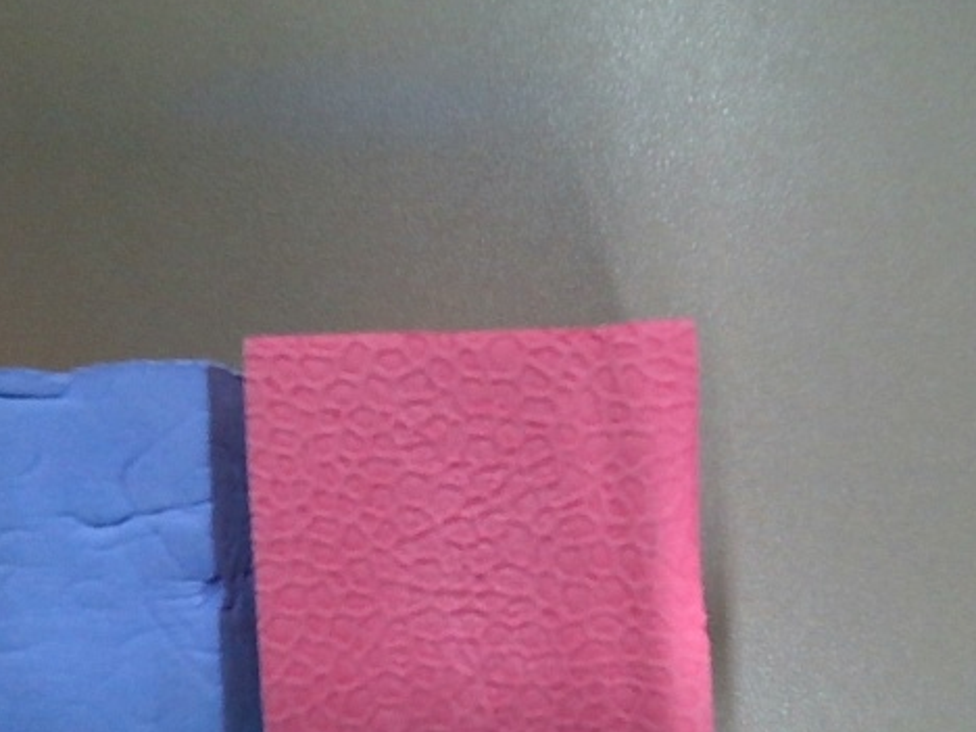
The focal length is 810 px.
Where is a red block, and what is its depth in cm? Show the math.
Location: (480, 610)
Endpoints: (254, 564), (696, 546)
Size in pixels = sqrt((696 - 254)^2 + (564 - 546)^2) = 442 px
True size ≈ 6.0 cm
Distance = focal length * true size / size in pixels = 810 * 6.0 / 442 = 11.0 cm
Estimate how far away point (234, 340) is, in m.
0.163
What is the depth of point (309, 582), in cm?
11.0
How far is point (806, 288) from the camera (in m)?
0.160
